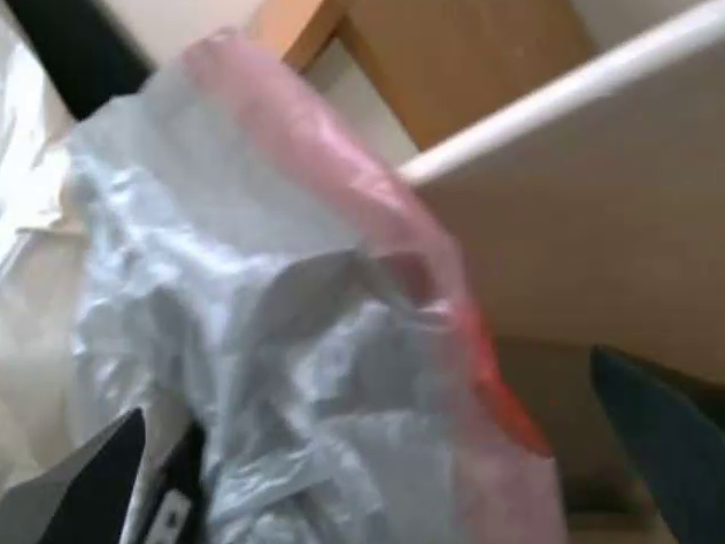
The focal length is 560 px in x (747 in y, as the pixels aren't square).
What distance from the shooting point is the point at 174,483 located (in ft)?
0.686

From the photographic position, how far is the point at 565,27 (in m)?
0.569

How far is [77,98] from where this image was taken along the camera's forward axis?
76.6 centimetres

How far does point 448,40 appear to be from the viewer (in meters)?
0.393

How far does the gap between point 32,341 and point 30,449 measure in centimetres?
12.0

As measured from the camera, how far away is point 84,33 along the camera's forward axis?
74.4cm

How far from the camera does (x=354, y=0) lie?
32.5cm

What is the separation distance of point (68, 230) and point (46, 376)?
129 mm

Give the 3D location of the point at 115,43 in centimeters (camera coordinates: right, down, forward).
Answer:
(-34.1, -23.7, 76.3)

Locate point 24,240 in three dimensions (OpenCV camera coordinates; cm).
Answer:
(-37.8, -2.6, 60.5)

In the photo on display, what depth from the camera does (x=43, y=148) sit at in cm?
66.8

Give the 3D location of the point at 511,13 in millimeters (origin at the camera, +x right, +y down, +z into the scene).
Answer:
(124, -162, 484)

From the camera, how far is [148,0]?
73.6cm

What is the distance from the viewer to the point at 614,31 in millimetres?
607
